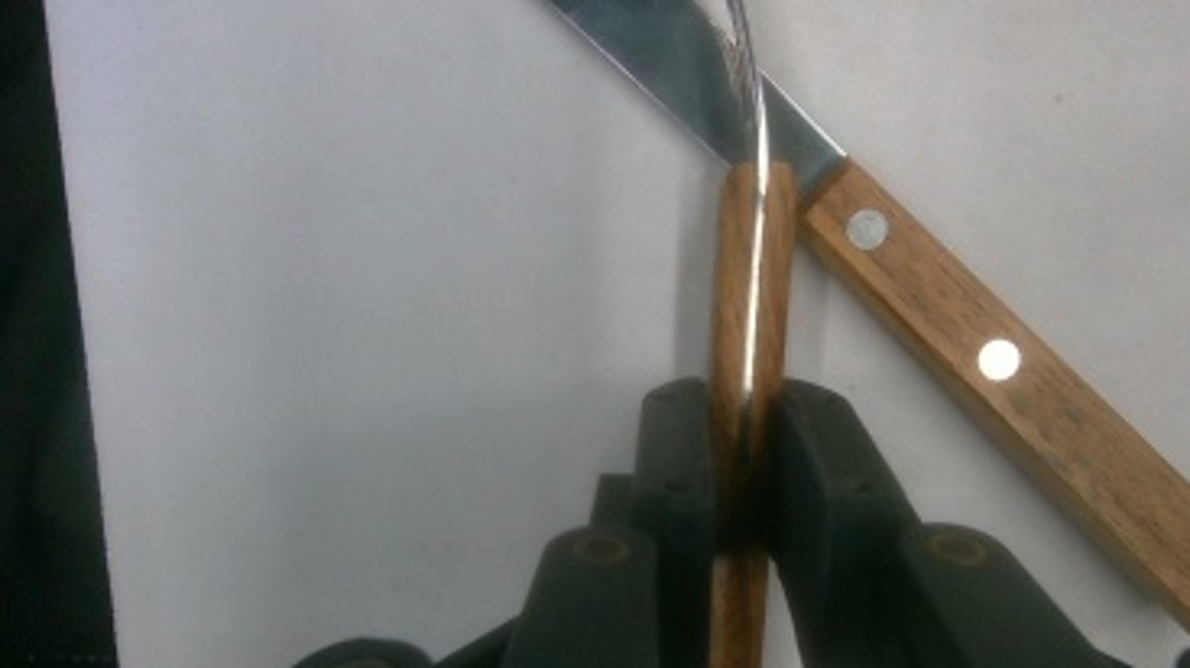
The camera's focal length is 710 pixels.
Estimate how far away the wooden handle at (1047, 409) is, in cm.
10.7
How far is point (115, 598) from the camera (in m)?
0.117
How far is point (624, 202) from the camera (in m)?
0.111
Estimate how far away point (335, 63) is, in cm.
10.6
